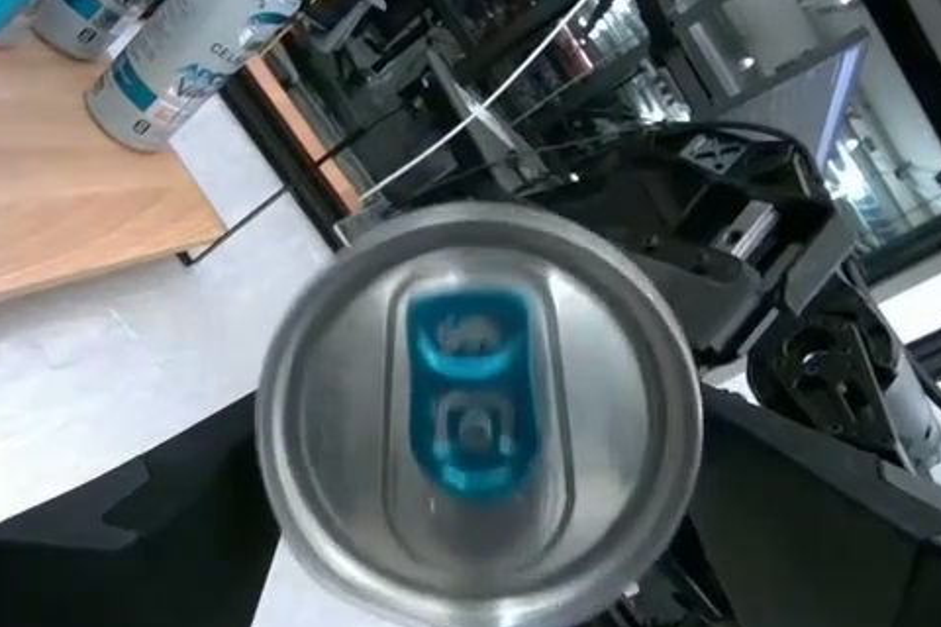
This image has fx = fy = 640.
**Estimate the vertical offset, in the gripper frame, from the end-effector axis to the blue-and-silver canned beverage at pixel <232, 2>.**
8.8 centimeters up

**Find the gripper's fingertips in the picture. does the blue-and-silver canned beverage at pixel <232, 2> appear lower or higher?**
higher

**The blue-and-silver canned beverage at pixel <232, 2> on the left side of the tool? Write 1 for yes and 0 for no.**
1

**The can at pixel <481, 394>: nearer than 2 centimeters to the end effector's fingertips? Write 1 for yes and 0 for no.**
0

